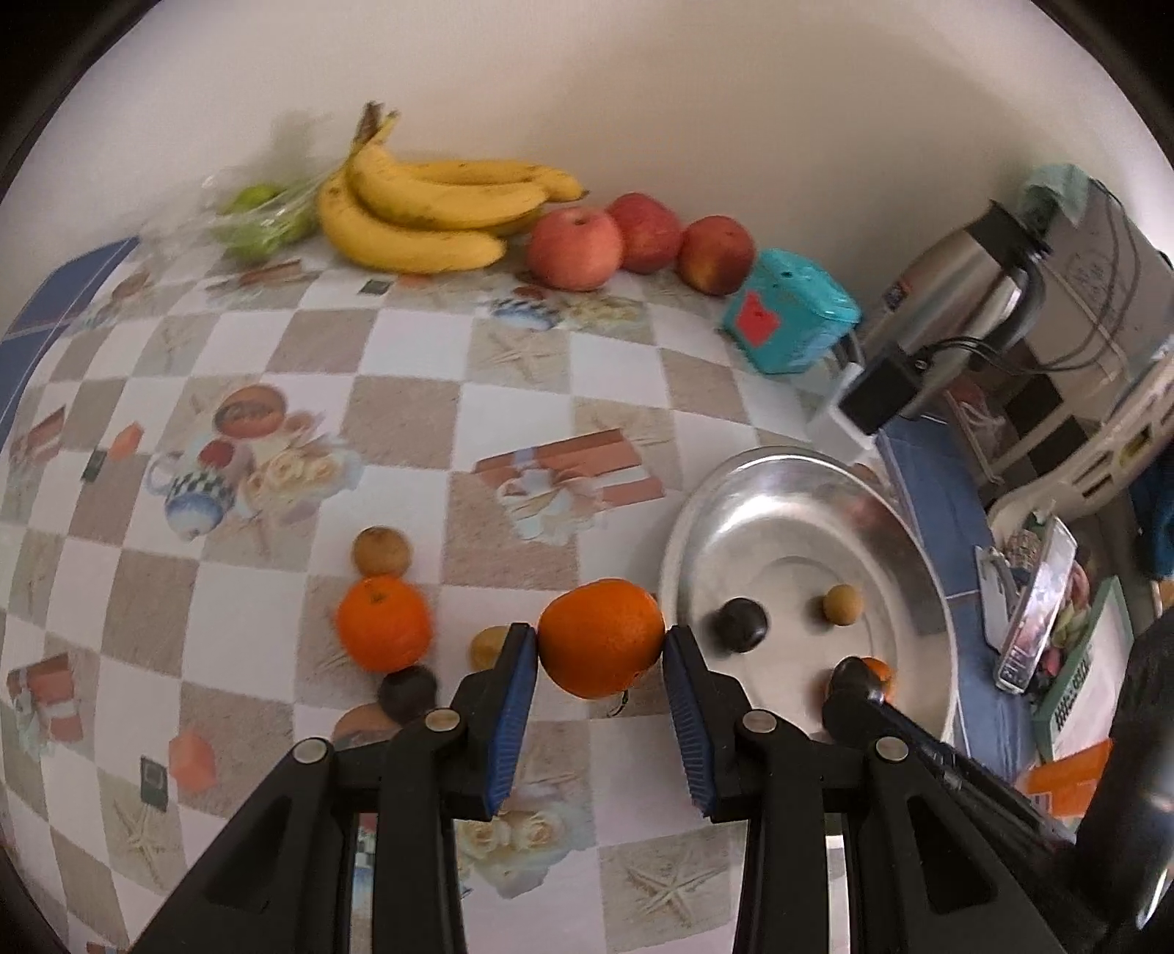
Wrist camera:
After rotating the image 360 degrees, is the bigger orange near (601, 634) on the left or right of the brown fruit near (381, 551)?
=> right
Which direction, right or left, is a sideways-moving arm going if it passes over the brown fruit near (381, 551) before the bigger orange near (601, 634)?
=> right
